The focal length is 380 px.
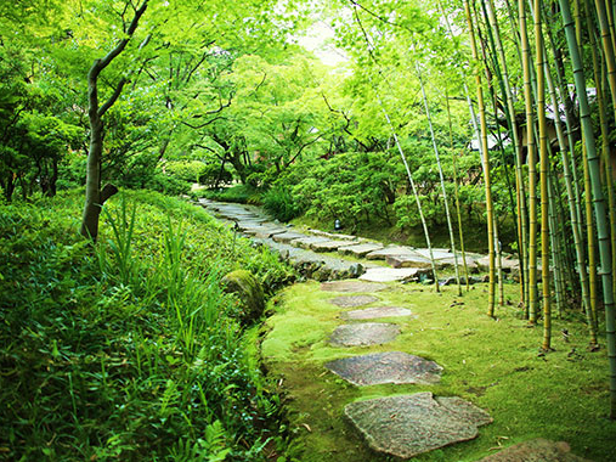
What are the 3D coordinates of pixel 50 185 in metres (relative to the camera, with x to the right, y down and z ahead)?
(-4.75, -0.84, 7.23)

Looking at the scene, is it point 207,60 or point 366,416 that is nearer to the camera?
point 366,416

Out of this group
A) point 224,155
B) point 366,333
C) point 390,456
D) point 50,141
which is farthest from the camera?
point 224,155

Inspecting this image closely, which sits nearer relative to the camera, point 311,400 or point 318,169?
point 311,400

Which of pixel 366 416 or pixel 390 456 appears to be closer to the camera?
pixel 390 456

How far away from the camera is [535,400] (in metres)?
1.61

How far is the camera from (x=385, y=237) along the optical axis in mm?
7899

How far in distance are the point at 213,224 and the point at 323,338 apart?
16.2 ft

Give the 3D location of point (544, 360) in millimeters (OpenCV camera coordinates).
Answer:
(1220, 665, 1941)

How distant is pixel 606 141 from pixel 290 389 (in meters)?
2.23

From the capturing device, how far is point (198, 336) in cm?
233

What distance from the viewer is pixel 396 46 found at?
3671 mm

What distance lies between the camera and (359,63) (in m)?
3.41

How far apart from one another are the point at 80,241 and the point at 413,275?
11.7ft

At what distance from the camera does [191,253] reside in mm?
4295

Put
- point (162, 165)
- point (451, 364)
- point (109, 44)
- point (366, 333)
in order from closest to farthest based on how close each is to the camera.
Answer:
point (451, 364) → point (366, 333) → point (109, 44) → point (162, 165)

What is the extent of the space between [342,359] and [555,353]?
1158 millimetres

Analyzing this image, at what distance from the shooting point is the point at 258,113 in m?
9.91

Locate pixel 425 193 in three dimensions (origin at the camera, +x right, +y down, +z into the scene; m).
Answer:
(2.24, -0.70, 7.21)

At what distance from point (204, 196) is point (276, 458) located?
15995 millimetres

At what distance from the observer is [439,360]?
7.14 feet

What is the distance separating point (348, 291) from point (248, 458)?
2676 mm

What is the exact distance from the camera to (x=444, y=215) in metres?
7.07
